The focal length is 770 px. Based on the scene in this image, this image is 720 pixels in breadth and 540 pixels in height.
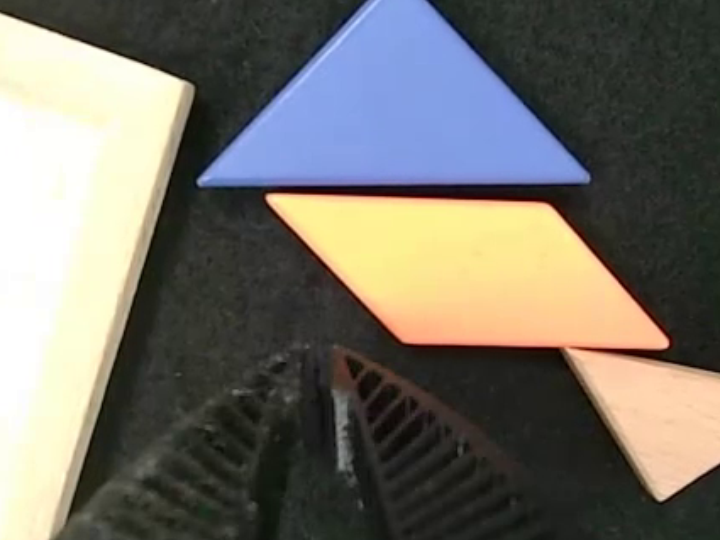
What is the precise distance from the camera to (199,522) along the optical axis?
92mm

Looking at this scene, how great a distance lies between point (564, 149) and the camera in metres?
0.13

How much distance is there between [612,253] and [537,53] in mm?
39

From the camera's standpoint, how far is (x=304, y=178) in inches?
5.19

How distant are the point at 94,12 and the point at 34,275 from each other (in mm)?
47

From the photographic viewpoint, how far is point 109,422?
14.5cm

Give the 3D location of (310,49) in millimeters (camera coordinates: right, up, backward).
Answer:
(-9, 39, -136)

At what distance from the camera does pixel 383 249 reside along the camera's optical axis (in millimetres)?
133

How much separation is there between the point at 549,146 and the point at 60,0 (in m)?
0.09

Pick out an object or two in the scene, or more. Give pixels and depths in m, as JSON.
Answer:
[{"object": "dark blue triangle", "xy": [397, 104], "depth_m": 0.130}, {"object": "orange parallelogram", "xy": [465, 273], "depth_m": 0.134}, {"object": "tan triangle", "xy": [685, 413], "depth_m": 0.140}]

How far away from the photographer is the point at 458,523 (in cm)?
9.2

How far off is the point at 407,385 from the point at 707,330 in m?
0.07

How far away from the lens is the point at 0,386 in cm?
14.2

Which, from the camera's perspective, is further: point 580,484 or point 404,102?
point 580,484

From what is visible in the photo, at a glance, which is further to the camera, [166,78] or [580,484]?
[580,484]

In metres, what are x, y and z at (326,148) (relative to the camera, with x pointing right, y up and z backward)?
(-0.006, 0.021, -0.131)

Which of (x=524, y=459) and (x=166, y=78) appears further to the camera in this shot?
(x=524, y=459)

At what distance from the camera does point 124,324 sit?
142 millimetres
